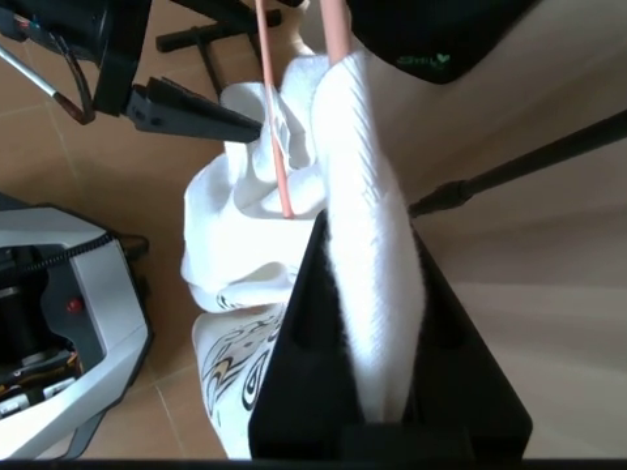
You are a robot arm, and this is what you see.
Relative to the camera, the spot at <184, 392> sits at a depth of 1159 mm.
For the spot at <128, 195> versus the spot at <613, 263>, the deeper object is the spot at <128, 195>.
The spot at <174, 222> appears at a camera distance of 1214 mm.
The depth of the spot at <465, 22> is 611 mm.
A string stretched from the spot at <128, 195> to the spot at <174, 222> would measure 143 mm.
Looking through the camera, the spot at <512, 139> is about 747 mm away.
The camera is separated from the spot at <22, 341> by 893 mm.
